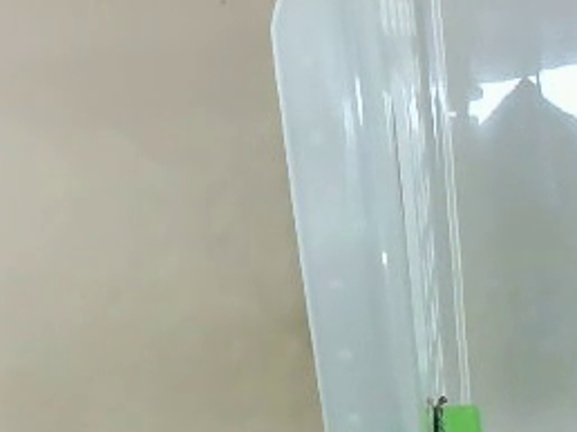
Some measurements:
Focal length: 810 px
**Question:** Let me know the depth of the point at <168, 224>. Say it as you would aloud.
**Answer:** twenty centimetres

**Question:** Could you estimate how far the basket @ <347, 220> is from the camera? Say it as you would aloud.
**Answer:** ten centimetres

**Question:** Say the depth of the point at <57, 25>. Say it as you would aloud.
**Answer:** nineteen centimetres

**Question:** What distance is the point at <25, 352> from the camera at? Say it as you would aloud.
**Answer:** twenty-two centimetres

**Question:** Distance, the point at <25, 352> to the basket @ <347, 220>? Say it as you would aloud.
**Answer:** fifteen centimetres

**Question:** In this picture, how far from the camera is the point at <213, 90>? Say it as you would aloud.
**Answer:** nineteen centimetres

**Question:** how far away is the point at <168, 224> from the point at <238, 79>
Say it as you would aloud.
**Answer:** four centimetres

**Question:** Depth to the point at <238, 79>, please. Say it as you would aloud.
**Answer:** nineteen centimetres

